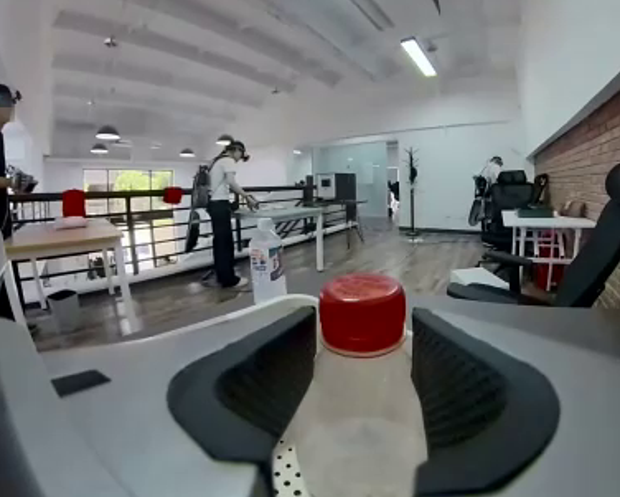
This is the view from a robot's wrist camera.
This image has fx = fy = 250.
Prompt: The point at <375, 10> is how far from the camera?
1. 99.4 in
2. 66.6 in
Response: 2. 66.6 in

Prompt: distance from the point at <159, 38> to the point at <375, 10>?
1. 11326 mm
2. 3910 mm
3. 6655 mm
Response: 2. 3910 mm

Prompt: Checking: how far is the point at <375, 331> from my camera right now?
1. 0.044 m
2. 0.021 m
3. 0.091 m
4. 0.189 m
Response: 3. 0.091 m

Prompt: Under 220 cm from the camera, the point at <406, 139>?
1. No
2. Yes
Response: 1. No

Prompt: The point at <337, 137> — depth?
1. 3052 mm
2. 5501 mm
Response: 2. 5501 mm

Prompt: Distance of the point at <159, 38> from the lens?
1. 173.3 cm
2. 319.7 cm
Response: 2. 319.7 cm

